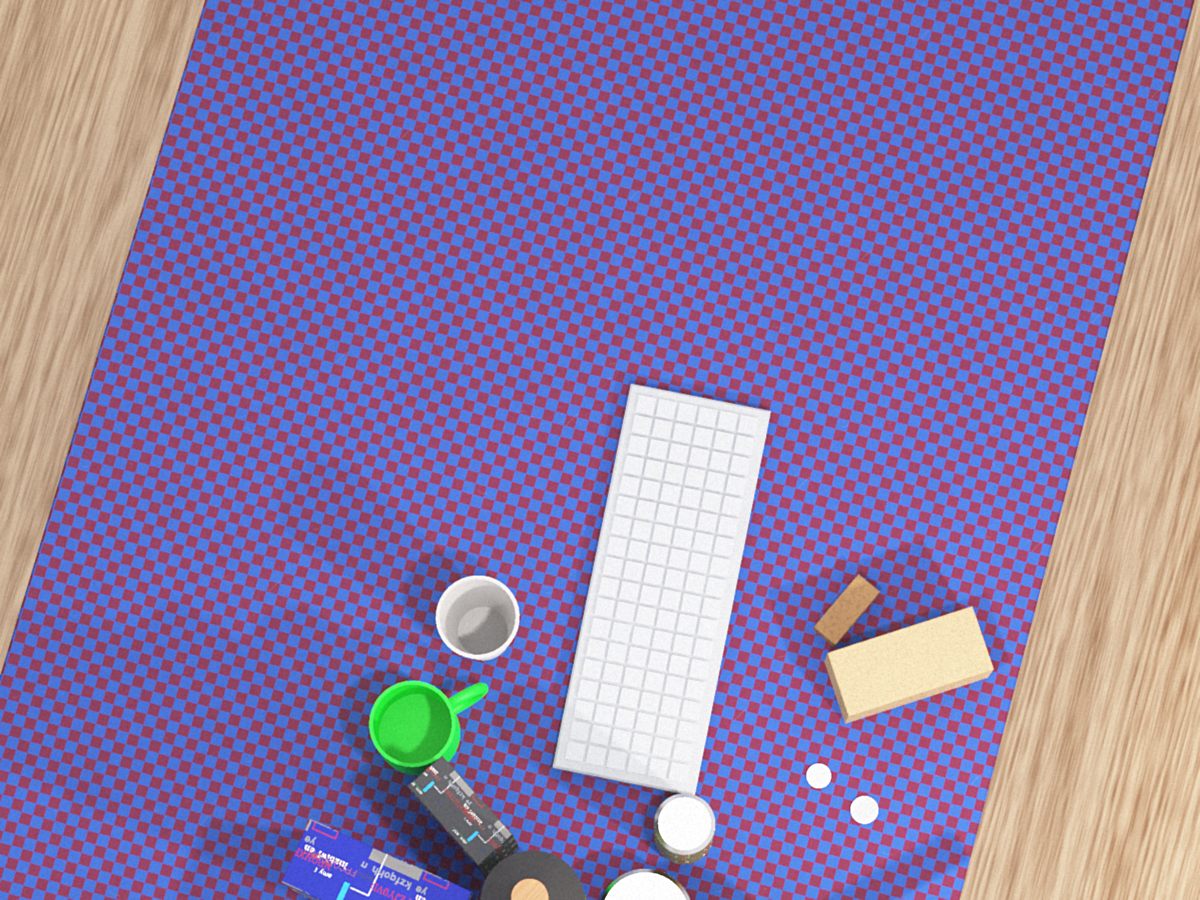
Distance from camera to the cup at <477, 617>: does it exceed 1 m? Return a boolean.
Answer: true
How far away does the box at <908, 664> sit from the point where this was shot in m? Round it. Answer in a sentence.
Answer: The box at <908, 664> appears at a camera distance of 3.6 m.
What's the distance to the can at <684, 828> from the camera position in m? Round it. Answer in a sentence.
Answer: Relative to the camera, the can at <684, 828> sits at a depth of 3.5 m.
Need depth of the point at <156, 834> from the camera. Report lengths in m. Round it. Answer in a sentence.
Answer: The camera is separated from the point at <156, 834> by 3.6 m.
